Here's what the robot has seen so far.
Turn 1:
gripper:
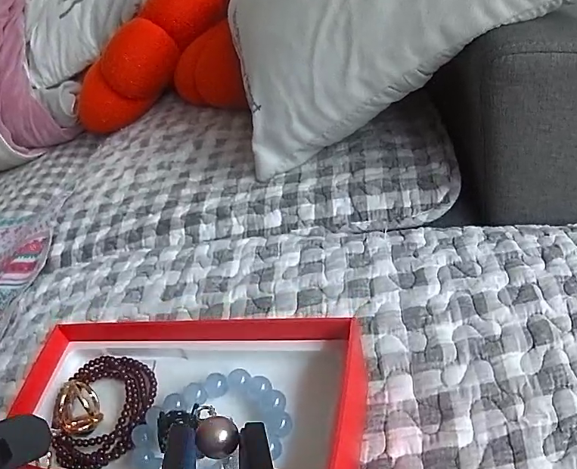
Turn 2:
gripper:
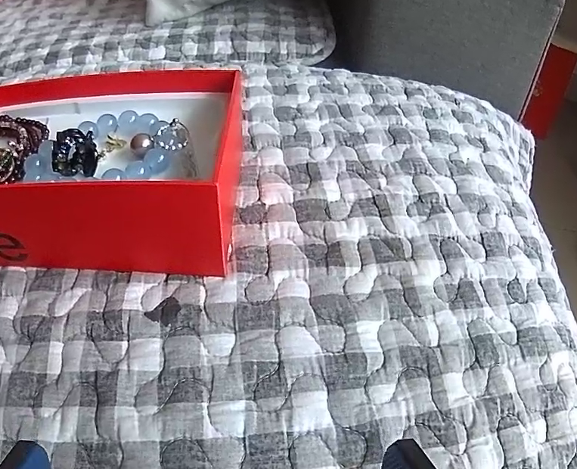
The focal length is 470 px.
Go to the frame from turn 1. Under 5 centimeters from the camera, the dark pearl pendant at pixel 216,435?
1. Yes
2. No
2. No
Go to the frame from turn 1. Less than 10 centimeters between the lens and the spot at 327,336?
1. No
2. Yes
1. No
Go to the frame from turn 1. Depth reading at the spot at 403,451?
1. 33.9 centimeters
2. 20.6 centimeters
2. 20.6 centimeters
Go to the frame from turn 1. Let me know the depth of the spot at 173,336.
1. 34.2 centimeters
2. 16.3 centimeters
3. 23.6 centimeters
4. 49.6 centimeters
3. 23.6 centimeters
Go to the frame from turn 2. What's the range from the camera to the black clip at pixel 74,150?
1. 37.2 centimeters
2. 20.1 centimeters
2. 20.1 centimeters
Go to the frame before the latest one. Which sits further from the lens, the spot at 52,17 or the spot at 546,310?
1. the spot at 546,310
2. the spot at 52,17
2. the spot at 52,17
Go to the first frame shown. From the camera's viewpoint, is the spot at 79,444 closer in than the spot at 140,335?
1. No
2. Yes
2. Yes
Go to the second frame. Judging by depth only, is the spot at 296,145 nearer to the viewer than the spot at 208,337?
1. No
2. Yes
1. No
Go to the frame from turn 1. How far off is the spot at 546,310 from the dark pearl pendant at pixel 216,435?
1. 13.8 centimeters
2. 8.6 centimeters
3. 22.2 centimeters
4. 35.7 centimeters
3. 22.2 centimeters
